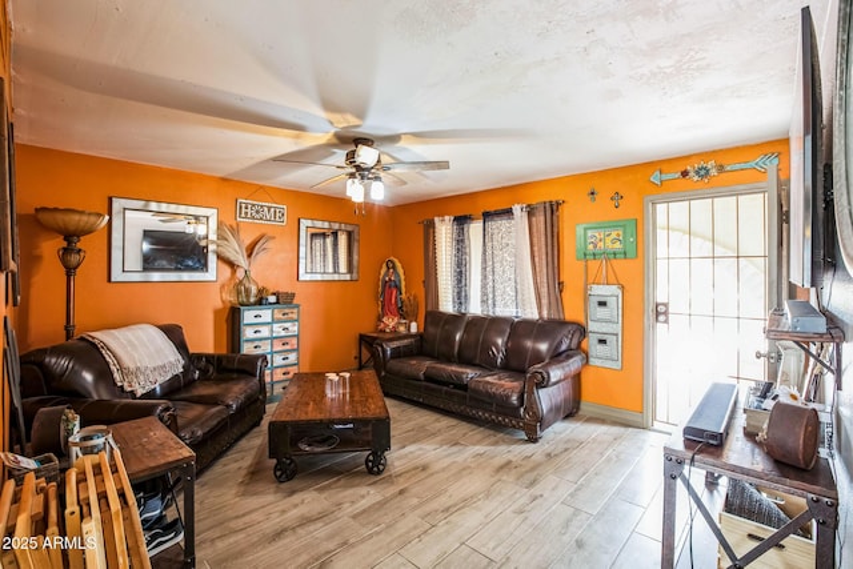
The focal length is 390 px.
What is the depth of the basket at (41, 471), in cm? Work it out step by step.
Edges: (7, 471), (59, 467)
Actual span ≈ 18.9 cm
Span in pixels = √((59 - 7)² + (471 - 467)²) = 52 px
Distance from the camera = focal length × actual span / span in pixels = 390 × 18.9 / 52 = 141.7 cm
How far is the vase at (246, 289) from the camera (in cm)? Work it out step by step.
Edges: (246, 269), (246, 305)
Actual span ≈ 39.3 cm
Span in pixels = 305 - 269 = 36 px
Distance from the camera = focal length × actual span / span in pixels = 390 × 39.3 / 36 = 425.7 cm
